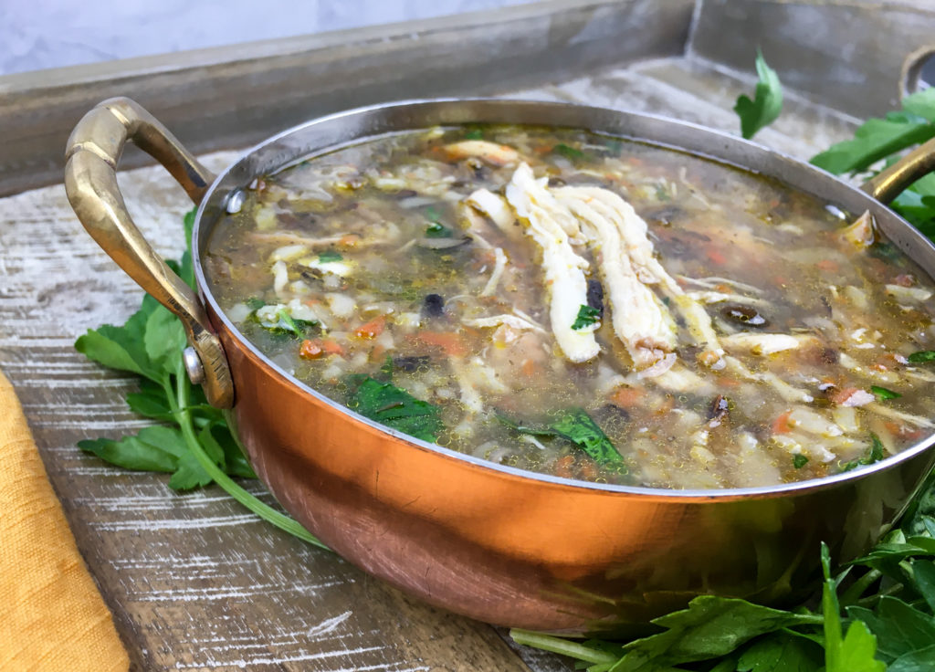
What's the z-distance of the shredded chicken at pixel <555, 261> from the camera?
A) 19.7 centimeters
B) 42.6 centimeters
B) 42.6 centimeters
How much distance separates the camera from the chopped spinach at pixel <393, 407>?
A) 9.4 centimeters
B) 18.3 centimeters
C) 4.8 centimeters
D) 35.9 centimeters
D) 35.9 centimeters
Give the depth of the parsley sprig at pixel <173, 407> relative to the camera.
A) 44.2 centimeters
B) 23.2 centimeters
A) 44.2 centimeters
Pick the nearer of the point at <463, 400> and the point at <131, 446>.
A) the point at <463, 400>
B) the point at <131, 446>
A) the point at <463, 400>
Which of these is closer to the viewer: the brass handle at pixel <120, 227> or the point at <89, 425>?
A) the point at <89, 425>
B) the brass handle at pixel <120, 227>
B) the brass handle at pixel <120, 227>
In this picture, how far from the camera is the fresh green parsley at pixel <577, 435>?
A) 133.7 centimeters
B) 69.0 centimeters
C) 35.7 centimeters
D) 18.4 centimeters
C) 35.7 centimeters
